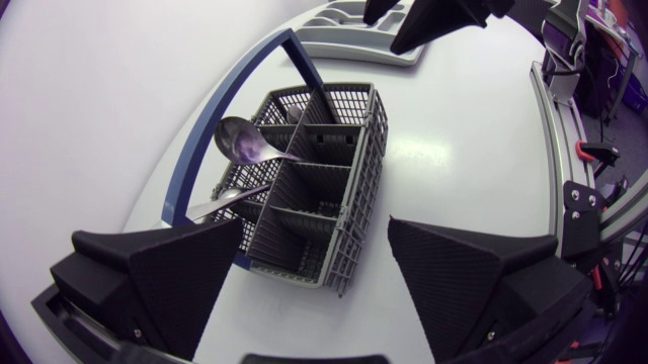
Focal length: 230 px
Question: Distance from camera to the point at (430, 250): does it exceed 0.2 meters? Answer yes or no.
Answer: no

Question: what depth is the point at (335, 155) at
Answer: 27.5 centimeters

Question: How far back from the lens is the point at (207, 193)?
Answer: 42.3 centimeters

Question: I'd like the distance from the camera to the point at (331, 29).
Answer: 50.9 centimeters

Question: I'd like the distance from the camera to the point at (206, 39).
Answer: 63.2 centimeters

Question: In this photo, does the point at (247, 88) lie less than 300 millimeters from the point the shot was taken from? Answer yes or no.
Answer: no

